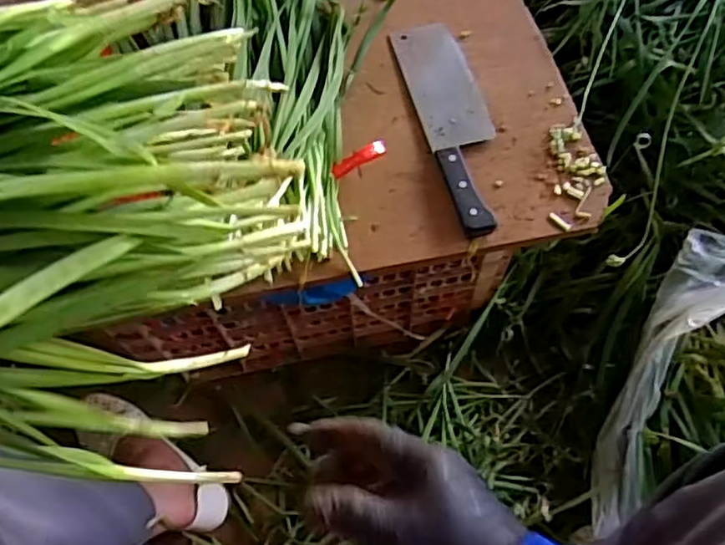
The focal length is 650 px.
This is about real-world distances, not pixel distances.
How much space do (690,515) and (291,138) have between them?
42.0 cm

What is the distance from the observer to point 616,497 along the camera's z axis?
0.669 metres

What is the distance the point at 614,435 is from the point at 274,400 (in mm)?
408

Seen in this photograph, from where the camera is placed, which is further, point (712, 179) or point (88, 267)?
point (712, 179)

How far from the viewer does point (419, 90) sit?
2.172ft

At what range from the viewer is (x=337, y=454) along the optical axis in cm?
40.2

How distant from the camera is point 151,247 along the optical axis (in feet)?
0.966

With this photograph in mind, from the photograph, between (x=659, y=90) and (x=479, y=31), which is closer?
(x=479, y=31)

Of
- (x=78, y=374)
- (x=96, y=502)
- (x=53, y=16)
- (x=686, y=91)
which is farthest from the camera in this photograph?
(x=686, y=91)

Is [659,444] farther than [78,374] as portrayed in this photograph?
Yes

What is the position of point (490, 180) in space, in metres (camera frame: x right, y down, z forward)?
(0.123, -0.089, 0.623)

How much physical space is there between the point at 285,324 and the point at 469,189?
0.934ft

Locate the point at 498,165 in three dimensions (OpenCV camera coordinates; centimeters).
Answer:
(13.2, -10.4, 63.1)

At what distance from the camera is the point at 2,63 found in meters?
0.303

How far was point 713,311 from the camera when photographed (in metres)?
0.685

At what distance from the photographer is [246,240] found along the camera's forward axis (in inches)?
12.36

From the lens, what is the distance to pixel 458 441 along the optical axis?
2.528 ft

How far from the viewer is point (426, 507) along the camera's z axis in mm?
339

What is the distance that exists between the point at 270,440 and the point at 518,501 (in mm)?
307

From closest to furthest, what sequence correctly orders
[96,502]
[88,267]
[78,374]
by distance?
[88,267]
[78,374]
[96,502]

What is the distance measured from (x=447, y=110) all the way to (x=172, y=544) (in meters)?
0.591

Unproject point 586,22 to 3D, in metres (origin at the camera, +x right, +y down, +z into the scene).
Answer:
(0.291, -0.323, 0.840)

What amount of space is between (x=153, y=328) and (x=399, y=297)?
0.918 ft
